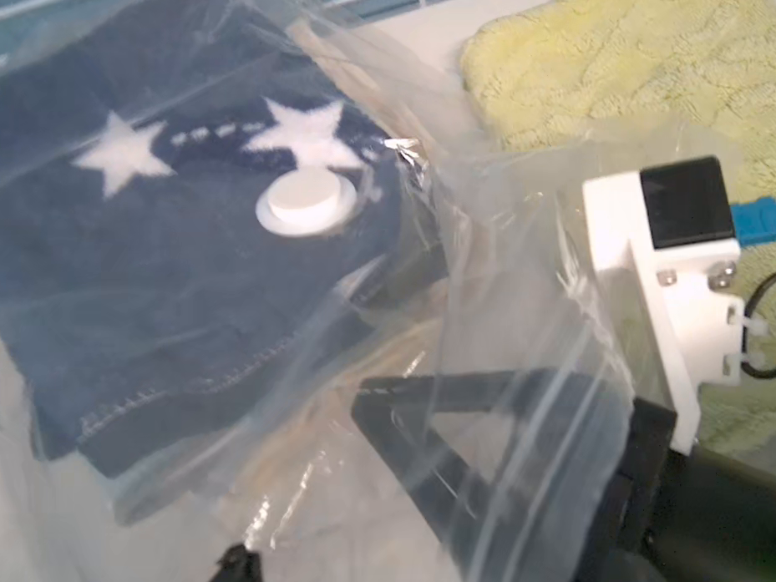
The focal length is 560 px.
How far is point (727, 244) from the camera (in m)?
0.178
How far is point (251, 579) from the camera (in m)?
0.087
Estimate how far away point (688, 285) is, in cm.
18.5
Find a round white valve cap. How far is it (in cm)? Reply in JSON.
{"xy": [306, 203], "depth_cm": 30.4}
